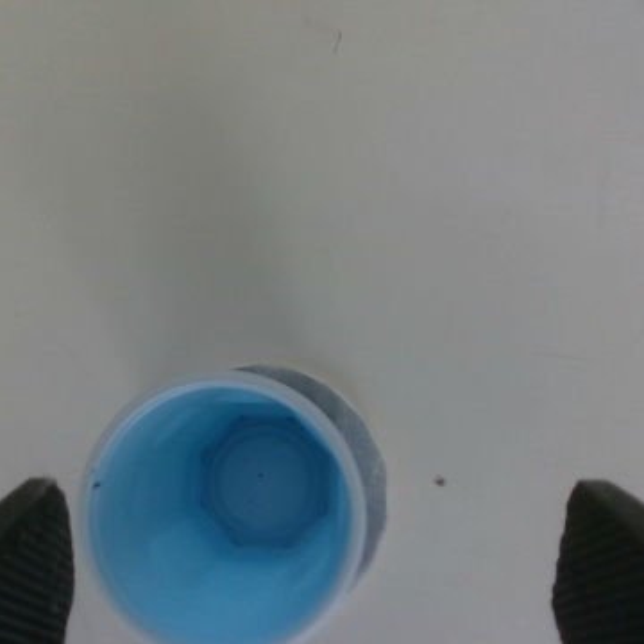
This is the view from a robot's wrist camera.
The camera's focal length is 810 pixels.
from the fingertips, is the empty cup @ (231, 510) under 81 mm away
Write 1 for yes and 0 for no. 0
